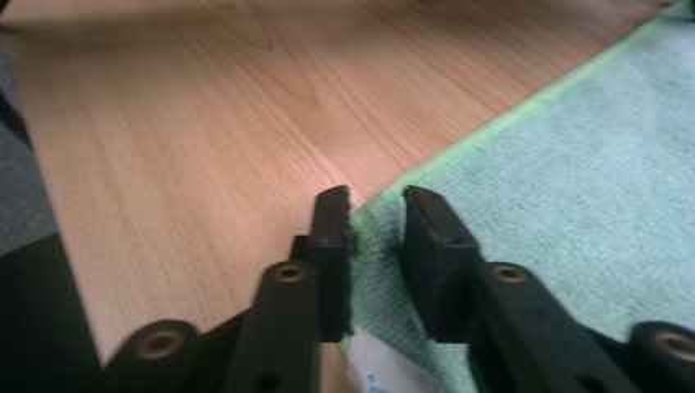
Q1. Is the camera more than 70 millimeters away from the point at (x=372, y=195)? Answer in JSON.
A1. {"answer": true}

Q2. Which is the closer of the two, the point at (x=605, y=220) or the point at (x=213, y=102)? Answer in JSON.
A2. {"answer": "point at (x=605, y=220)"}

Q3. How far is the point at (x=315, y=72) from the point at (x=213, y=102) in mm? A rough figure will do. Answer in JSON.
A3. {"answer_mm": 44}

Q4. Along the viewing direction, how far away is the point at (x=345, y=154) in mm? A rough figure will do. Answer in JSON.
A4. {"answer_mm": 132}

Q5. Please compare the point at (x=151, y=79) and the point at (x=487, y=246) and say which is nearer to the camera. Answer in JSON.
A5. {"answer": "point at (x=487, y=246)"}

